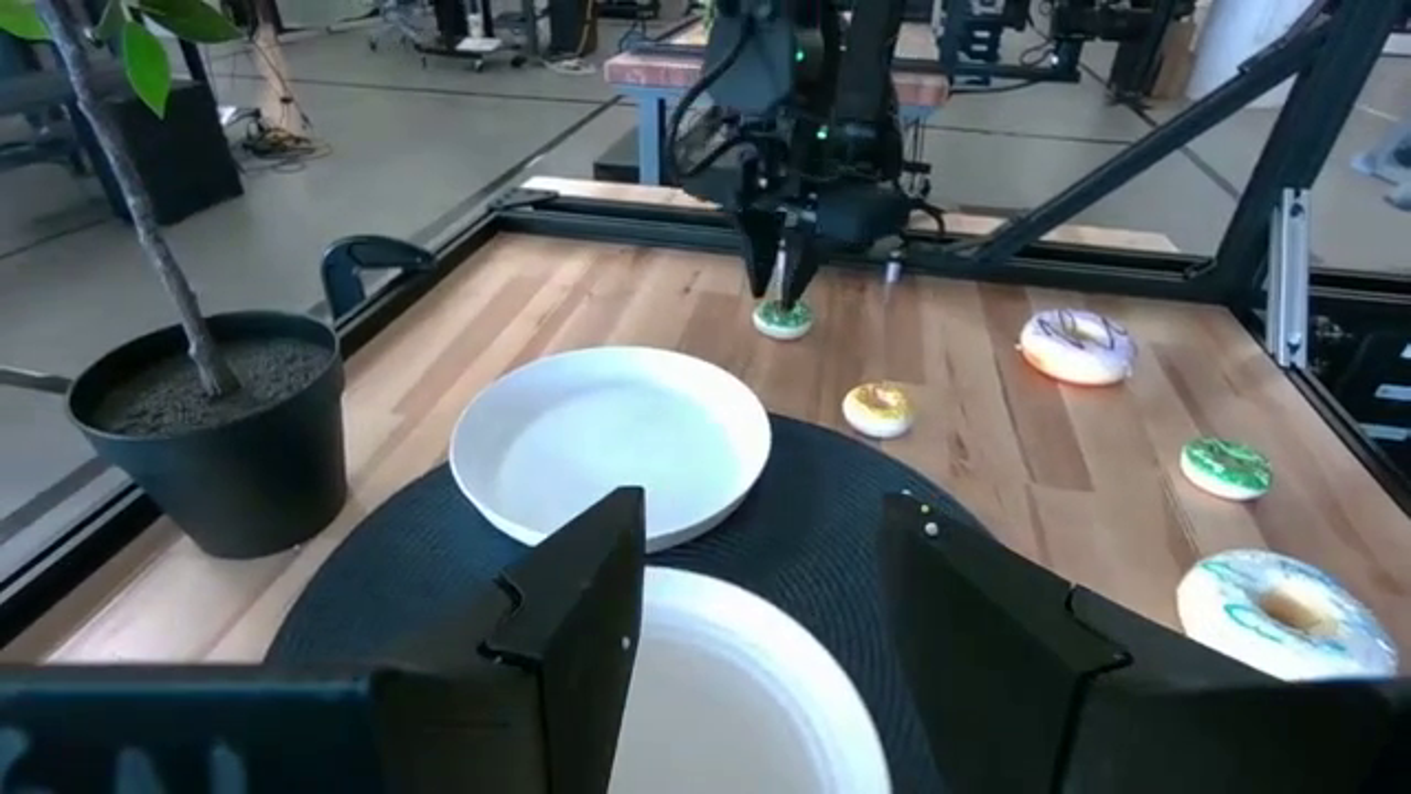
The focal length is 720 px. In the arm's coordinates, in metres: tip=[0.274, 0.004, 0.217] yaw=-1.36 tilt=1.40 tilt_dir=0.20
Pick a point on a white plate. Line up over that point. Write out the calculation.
White plate: at (609, 417)
Spot straight below the gripper: below the image
Offset right in the image: about -0.073 m
Offset up in the image: about 0.332 m
Image right, in the arm's axes = (cos(yaw), sin(yaw)) = (cos(-1.36), sin(-1.36)) = (0.209, -0.978)
Image up, in the arm's axes = (-sin(yaw), cos(yaw)) = (0.978, 0.209)
Move = offset right * image right + offset up * image up = -0.073 * (0.209, -0.978) + 0.332 * (0.978, 0.209) = (0.309, 0.141) m
Target = tip + move = (0.274, 0.004) + (0.309, 0.141) = (0.583, 0.145) m
Length of the move = sqrt(0.309^2 + 0.141^2) = 0.340 m
Lined up to begin with (within 0.02 m)? 0.340 >= 0.02, so no
